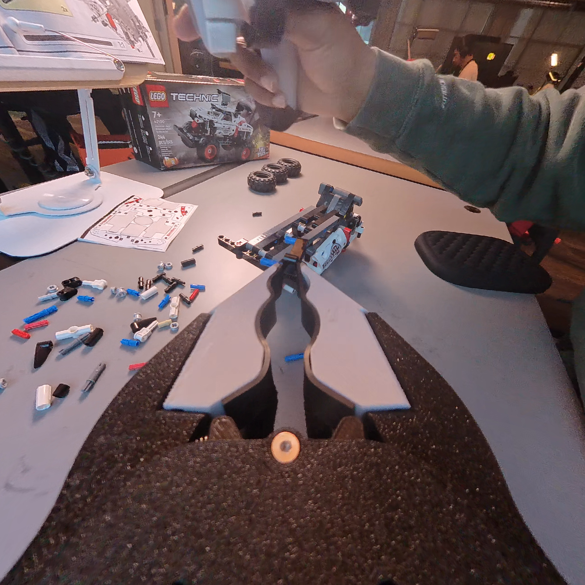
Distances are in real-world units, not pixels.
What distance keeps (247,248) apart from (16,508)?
21.7cm

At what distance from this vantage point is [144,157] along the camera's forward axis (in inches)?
19.63

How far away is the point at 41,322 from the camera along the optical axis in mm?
220

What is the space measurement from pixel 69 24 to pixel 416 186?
65.7 cm

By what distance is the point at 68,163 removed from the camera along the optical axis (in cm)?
173.7

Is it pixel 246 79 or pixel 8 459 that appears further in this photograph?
pixel 246 79

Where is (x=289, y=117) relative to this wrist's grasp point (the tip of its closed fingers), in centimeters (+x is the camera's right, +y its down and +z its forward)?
(-0.3, -16.4, 9.9)

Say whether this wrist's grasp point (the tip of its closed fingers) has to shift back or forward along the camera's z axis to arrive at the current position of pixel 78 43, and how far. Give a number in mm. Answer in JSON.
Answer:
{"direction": "forward", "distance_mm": 123}

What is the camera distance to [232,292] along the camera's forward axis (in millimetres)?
281

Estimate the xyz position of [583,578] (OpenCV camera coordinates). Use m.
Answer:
(0.175, 0.172, 0.147)

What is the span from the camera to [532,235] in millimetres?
993

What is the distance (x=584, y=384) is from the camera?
0.746ft

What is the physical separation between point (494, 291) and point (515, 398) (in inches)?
6.72

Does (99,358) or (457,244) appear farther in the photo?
(457,244)

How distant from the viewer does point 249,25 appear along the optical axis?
0.165 m

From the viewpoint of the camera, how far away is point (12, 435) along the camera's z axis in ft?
0.532

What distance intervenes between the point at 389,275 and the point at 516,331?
0.157 metres

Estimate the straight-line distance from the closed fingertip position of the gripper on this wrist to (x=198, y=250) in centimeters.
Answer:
21.9

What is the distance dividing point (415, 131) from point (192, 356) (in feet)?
0.976

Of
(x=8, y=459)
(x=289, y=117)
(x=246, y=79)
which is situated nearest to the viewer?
(x=8, y=459)

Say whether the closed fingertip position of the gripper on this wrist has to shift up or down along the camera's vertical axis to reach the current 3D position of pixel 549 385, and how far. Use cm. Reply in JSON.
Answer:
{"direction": "down", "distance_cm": 10.7}

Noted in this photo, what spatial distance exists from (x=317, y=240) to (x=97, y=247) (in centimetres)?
27.3

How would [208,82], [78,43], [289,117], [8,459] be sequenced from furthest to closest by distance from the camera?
[208,82] → [78,43] → [289,117] → [8,459]

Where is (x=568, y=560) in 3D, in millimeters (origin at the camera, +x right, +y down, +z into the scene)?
(171, 166, 152)

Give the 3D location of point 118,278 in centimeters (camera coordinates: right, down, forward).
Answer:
(-19.5, -1.6, 27.4)

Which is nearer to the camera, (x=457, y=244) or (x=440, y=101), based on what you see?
(x=440, y=101)

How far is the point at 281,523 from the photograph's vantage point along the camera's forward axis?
1.65 inches
